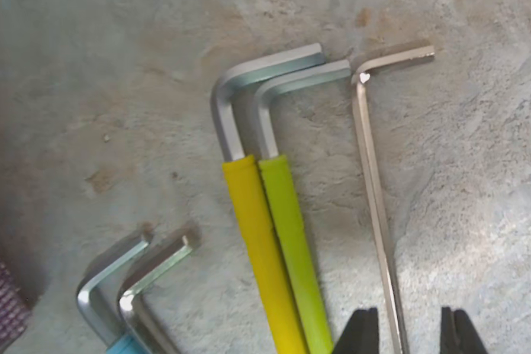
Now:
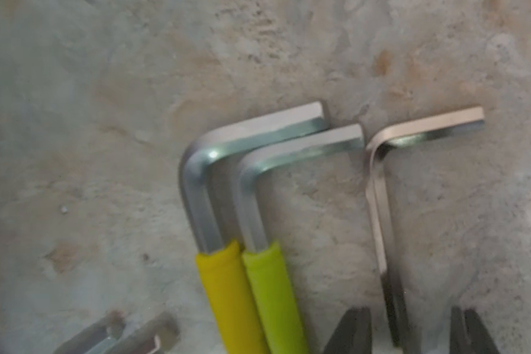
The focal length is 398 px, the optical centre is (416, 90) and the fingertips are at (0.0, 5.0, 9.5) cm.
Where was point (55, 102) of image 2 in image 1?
[106, 50]
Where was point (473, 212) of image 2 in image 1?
[429, 126]
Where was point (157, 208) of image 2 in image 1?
[186, 133]
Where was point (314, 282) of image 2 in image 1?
[312, 188]
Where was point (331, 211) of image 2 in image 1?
[325, 130]
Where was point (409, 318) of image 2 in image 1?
[384, 212]
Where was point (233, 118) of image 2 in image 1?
[252, 57]
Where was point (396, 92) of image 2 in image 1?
[373, 38]
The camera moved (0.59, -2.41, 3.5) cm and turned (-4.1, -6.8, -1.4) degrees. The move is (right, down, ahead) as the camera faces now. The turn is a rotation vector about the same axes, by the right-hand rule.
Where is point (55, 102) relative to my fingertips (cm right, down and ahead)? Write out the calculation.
Same point in image 1: (106, 50)
Lens distortion: small
With the camera's turn undone = (106, 50) rotated by (4.1, 6.8, 1.4) degrees = (175, 19)
Shift in x = 175 - 55 = 120 px
Pixels from centre = 175 - 416 = -241 px
Depth = (focal length × move right - pixels from centre × move ahead) / shift = (398 × 0.59 - (-241) × 3.5) / 120 = (234.82 - (-843.5)) / 120 = 1078.32 / 120 = 9.0 cm
Right of the camera = (x - centre x) × depth / focal length = (55 - 416) × 9.0 / 398 = -8.2 cm
Down from the camera = (y - centre y) × depth / focal length = (102 - 90) × 9.0 / 398 = 0.3 cm
Offset = (right, down, depth) - fingertips = (-8.2, 0.3, 9.0) - (0.0, 5.0, 9.5) = (-8.2, -4.7, -0.5) cm
Between the fingers? no
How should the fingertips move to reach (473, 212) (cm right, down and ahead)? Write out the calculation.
Same point in image 1: (429, 126)
Lens distortion: small
With the camera's turn undone = (429, 126) rotated by (4.1, 6.8, 1.4) degrees = (476, 99)
Shift in y = 99 - 212 = -113 px
Pixels from centre = 99 - 90 = 9 px
Depth = (focal length × move down - pixels from centre × move ahead) / shift = (398 × (-2.41) - 9 × 3.5) / (-113) = (-959.18 - 31.5) / (-113) = -990.68 / (-113) = 8.8 cm
Right of the camera ≈ 1.2 cm
Down from the camera ≈ 2.5 cm
Offset = (right, down, depth) - fingertips = (1.2, 2.5, 8.8) - (0.0, 5.0, 9.5) = (1.2, -2.5, -0.7) cm
Between the fingers? no
